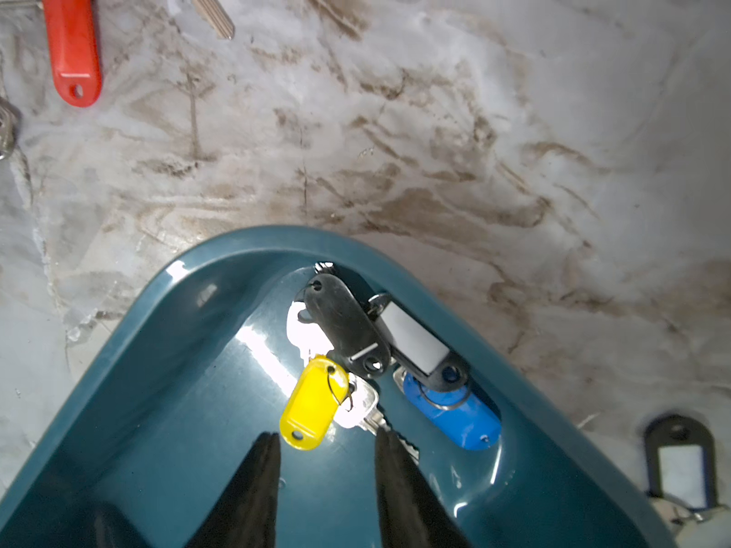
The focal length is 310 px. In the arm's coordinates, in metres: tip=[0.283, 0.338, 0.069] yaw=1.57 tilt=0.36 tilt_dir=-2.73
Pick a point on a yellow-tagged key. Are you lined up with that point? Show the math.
Yellow-tagged key: at (321, 389)
Going straight down, the gripper lands at: (344, 383)
Gap right in the picture ~ -0.010 m
Gap up in the picture ~ -0.003 m
Picture right, in the arm's axes = (cos(yaw), sin(yaw)) = (cos(1.57), sin(1.57)) = (0.001, 1.000)
Picture up, in the arm's axes = (-sin(yaw), cos(yaw)) = (-1.000, 0.001)
Move = gap right * picture right + gap up * picture up = -0.010 * (0.001, 1.000) + (-0.003) * (-1.000, 0.001) = (0.003, -0.010) m
Goal = tip + move = (0.283, 0.338) + (0.003, -0.010) = (0.286, 0.328) m
Length of the move = sqrt(0.003**2 + (-0.010)**2) = 0.010 m
Lined up (within 0.02 m)? 0.010 < 0.02, so yes
